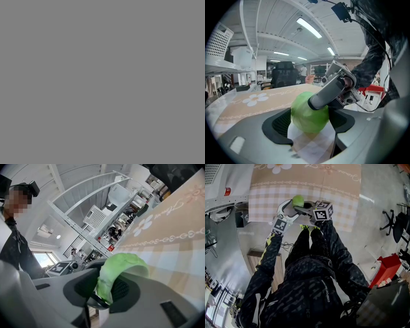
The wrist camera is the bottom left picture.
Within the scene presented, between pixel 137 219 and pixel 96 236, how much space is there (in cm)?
96.4

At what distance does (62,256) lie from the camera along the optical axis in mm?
5565

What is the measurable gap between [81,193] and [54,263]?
593.7cm

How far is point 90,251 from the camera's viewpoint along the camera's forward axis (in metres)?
2.094

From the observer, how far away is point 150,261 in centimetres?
11.6

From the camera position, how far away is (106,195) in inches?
35.67

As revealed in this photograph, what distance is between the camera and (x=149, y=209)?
65.8cm

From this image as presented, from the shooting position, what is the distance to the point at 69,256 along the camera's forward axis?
6.090 meters

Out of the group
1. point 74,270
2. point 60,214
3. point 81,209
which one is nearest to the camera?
point 74,270

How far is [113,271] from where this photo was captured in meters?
0.084

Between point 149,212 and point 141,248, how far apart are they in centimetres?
31.2

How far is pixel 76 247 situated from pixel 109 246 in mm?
6412

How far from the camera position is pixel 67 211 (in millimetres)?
514

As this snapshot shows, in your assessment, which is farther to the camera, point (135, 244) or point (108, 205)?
point (108, 205)

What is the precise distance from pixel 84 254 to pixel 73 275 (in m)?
2.089

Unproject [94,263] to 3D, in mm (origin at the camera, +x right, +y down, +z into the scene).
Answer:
(-23, 53, 163)

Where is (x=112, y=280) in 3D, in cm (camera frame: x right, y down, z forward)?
(1.5, 5.4, 8.0)

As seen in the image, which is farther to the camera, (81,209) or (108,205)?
(108,205)

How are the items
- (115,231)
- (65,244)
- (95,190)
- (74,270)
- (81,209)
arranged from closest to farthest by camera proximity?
(74,270)
(81,209)
(95,190)
(115,231)
(65,244)

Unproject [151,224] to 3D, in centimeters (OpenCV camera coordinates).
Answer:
(23.6, -10.0, 19.8)

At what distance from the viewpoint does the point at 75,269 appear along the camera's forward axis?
148 millimetres

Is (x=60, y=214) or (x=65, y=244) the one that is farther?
(x=65, y=244)

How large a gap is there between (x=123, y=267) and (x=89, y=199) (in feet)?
3.029
